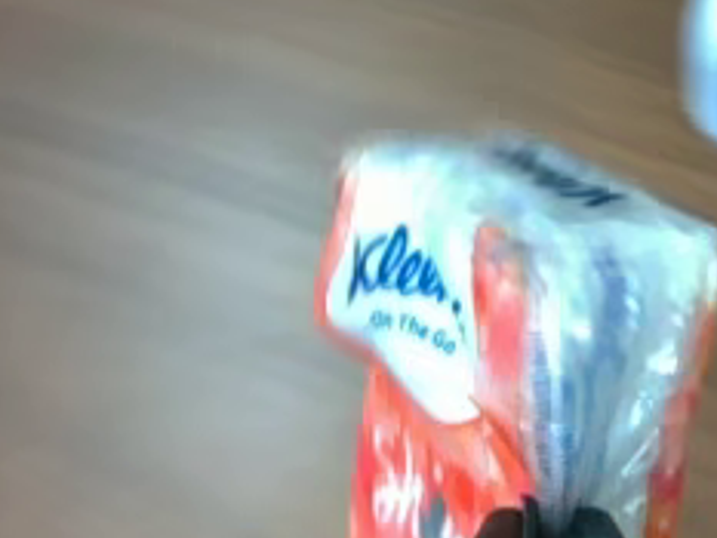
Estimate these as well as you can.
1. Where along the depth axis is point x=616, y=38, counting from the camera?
Point x=616, y=38 sits about 13.2 inches away.
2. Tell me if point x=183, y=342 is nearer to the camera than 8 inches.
no
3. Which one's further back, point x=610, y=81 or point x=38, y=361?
Farther: point x=38, y=361
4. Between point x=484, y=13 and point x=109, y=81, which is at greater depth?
It would be point x=109, y=81.
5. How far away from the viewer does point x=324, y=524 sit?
It's 12.8 inches away.
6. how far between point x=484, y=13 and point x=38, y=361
Approximately 7.9 inches.
